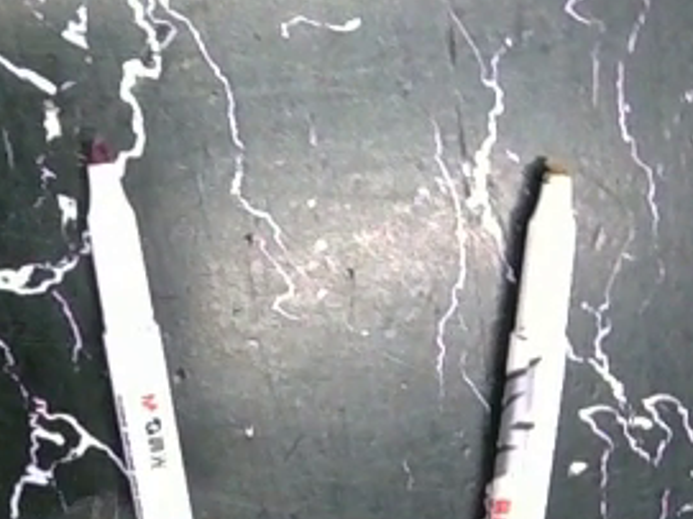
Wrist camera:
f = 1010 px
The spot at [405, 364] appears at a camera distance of 19.4 centimetres.
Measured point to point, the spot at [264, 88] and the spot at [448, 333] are 5.7 centimetres apart.
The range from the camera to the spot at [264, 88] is 17.5 centimetres.
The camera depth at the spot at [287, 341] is 18.7 centimetres.
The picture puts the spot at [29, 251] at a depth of 17.1 centimetres.
